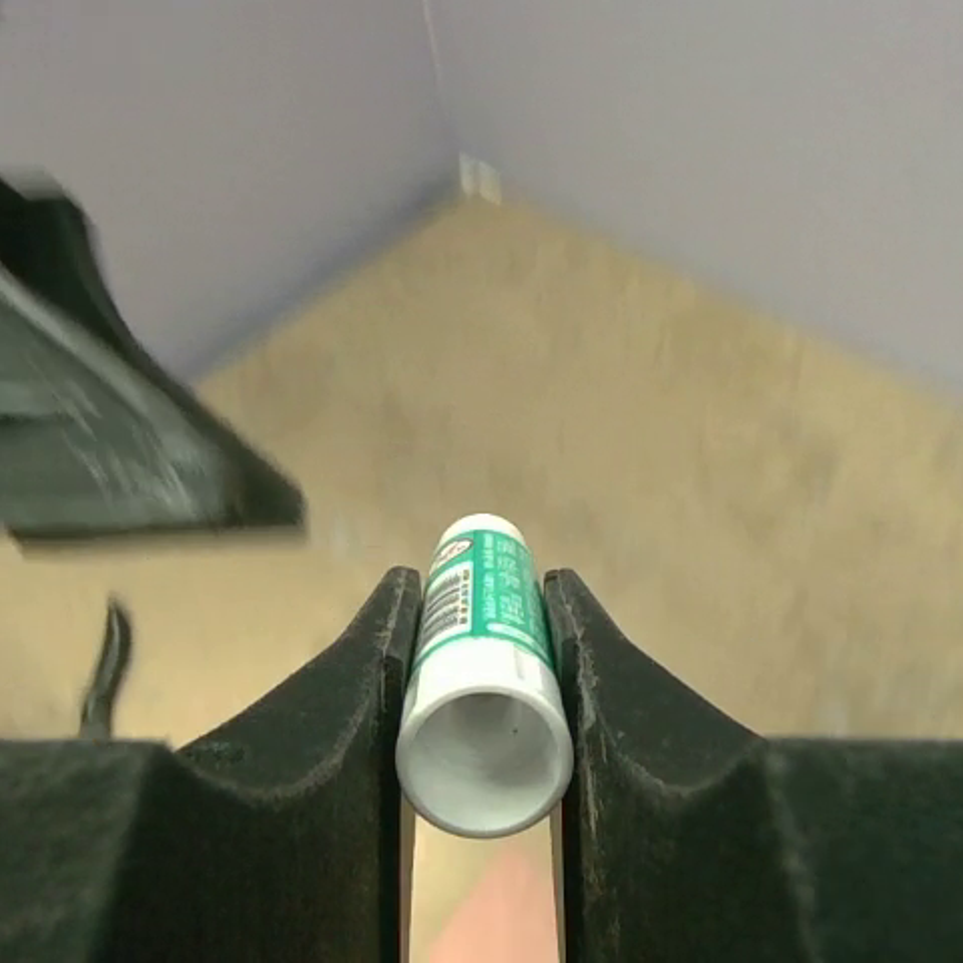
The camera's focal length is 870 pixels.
Q: The glue stick at pixel (486,737) is how far from the camera?
A: 61 mm B: 105 mm C: 179 mm
A: B
Q: Measure the width of the glue stick at pixel (486,737) from the image.
A: 35 mm B: 18 mm
A: B
